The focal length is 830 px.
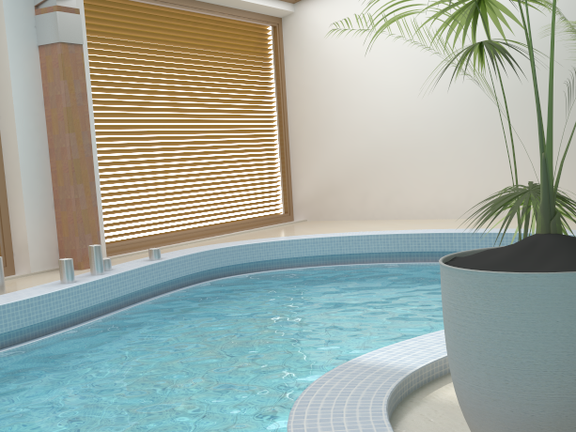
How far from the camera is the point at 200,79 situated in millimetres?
11226

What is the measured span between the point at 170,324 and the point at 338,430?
3.91m

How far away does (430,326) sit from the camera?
19.2ft

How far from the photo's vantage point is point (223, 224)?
11177 mm

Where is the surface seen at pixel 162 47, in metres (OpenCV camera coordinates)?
(-1.57, -2.09, 10.55)

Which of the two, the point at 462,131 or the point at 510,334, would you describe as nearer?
the point at 510,334

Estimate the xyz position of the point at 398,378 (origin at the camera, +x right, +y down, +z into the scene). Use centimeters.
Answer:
(45, 66, 333)

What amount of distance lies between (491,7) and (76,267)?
559 cm

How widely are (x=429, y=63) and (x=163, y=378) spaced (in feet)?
25.1

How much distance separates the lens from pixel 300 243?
923 cm

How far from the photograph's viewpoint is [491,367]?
2360 millimetres

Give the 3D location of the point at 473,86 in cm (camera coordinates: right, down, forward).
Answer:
(244, -169, 1110)

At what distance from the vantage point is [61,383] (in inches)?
192

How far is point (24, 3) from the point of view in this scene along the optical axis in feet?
26.5

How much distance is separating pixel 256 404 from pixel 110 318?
2.97 m

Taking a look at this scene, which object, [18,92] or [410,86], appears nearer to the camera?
[18,92]

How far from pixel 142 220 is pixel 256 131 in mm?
2867

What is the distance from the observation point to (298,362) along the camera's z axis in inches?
198

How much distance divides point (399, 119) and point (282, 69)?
79.2 inches

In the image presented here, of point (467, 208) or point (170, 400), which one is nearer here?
point (170, 400)

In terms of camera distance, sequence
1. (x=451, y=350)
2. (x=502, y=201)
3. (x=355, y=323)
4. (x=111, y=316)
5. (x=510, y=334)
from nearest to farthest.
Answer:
(x=510, y=334)
(x=451, y=350)
(x=502, y=201)
(x=355, y=323)
(x=111, y=316)

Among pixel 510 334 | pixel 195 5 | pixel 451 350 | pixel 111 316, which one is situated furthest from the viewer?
pixel 195 5

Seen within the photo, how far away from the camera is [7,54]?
7.90 m
